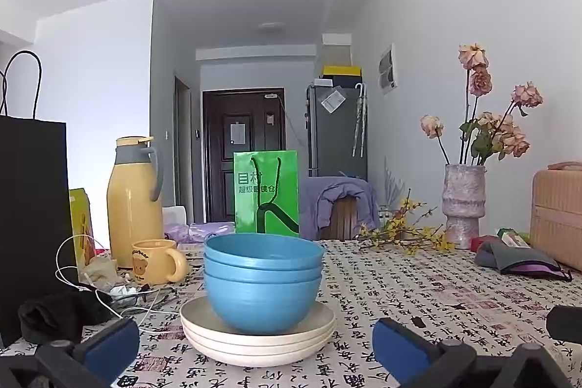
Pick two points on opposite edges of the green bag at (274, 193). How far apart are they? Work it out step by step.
Physical size ≈ 16.4 cm
Edges: (234, 194), (297, 193)
Size in pixels = √((297 - 234)² + (194 - 193)²) = 63 px
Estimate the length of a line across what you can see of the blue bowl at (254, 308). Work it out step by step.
Physical size ≈ 11.6 cm
Edges: (210, 303), (312, 306)
Size in pixels = √((312 - 210)² + (306 - 303)²) = 102 px
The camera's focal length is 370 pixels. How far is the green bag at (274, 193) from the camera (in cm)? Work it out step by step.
Distance = focal length · physical size / size in pixels = 370 · 16.4 / 63 = 96.3 cm
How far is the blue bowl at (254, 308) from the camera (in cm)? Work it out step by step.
Distance = focal length · physical size / size in pixels = 370 · 11.6 / 102 = 42.1 cm
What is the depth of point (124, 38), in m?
2.81
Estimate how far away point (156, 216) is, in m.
0.83
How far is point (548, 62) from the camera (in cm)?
77.8
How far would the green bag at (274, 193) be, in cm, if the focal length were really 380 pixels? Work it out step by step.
Distance = focal length · physical size / size in pixels = 380 · 16.4 / 63 = 98.9 cm
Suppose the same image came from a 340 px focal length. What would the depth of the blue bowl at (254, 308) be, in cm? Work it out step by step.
Distance = focal length · physical size / size in pixels = 340 · 11.6 / 102 = 38.7 cm
